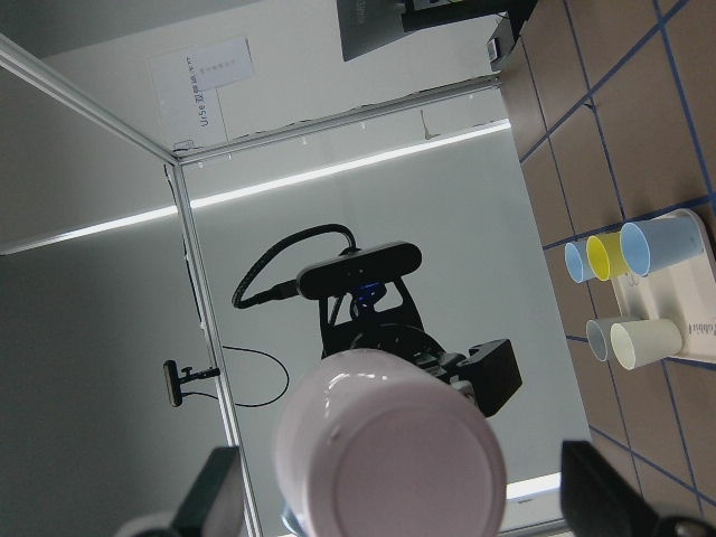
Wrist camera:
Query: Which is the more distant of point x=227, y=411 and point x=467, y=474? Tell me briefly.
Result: Comparing point x=467, y=474 and point x=227, y=411, the more distant object is point x=227, y=411.
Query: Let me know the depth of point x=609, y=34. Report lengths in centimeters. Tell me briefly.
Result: The range from the camera to point x=609, y=34 is 80.9 centimetres.
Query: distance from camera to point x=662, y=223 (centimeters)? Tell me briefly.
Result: The distance between the lens and point x=662, y=223 is 70.8 centimetres.
